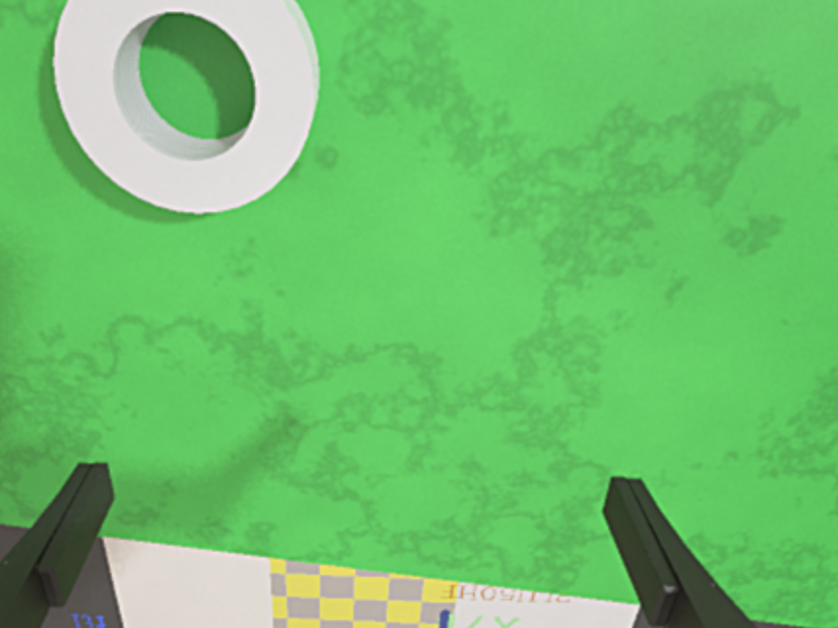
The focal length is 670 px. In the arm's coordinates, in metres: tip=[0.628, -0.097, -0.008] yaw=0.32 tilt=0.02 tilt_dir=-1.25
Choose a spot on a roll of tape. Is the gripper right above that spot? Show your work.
Roll of tape: pixel (122, 103)
Going straight down, the gripper lands at: (362, 253)
Offset right in the picture ≈ -0.056 m
Offset up in the picture ≈ 0.044 m
Picture right, in the arm's axes = (cos(yaw), sin(yaw)) = (cos(0.32), sin(0.32)) = (0.949, 0.315)
Picture up, in the arm's axes = (-sin(yaw), cos(yaw)) = (-0.315, 0.949)
Move = offset right × picture right + offset up × picture up = -0.056 × (0.949, 0.315) + 0.044 × (-0.315, 0.949) = (-0.067, 0.024) m
New position = tip + move = (0.628, -0.097) + (-0.067, 0.024) = (0.561, -0.073) m
Length of the move = √((-0.067)² + 0.024²) = 0.071 m
Lined up (within 0.02 m)? 0.071 ≥ 0.02, so no
